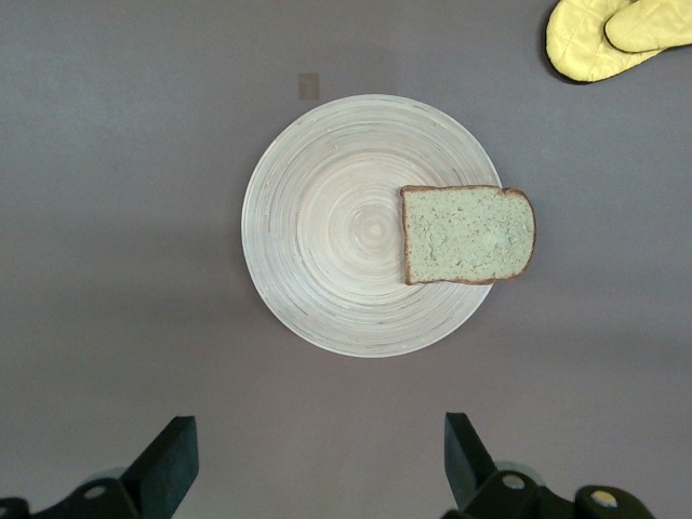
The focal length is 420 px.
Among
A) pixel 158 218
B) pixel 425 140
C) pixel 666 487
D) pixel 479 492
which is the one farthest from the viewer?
pixel 666 487

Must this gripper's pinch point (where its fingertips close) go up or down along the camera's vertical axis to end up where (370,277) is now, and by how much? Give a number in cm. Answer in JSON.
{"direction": "up", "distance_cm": 4.6}

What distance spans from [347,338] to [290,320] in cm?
7.4

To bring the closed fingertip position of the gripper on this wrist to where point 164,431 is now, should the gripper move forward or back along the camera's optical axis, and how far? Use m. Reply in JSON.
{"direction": "back", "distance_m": 0.027}

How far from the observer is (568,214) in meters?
0.51

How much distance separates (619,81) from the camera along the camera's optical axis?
0.47 meters

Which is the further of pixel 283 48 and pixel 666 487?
pixel 666 487

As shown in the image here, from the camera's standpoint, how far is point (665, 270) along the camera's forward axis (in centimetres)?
51.8

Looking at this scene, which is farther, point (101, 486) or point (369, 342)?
point (369, 342)

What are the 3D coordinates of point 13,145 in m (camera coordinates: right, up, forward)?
(-0.400, 0.141, 0.495)

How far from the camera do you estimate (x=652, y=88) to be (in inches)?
18.64

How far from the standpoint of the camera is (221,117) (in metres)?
0.49

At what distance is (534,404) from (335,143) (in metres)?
0.43

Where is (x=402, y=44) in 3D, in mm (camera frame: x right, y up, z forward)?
(60, 249, 473)

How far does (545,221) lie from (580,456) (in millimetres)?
337

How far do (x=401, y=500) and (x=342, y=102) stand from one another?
1.771ft

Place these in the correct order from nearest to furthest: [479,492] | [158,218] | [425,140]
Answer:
[479,492] < [425,140] < [158,218]

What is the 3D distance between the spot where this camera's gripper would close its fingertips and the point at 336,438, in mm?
450

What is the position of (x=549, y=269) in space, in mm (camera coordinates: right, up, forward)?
(251, -7, 524)

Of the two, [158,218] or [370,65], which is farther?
[158,218]

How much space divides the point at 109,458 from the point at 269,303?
342 mm

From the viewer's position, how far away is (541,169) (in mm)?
498

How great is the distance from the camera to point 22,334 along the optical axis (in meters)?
0.55

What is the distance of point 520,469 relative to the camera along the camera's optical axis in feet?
1.91

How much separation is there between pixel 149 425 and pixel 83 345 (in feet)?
0.46

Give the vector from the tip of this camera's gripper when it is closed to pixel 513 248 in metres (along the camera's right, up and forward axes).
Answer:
(0.189, 0.080, 0.291)

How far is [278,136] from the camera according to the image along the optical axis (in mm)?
459
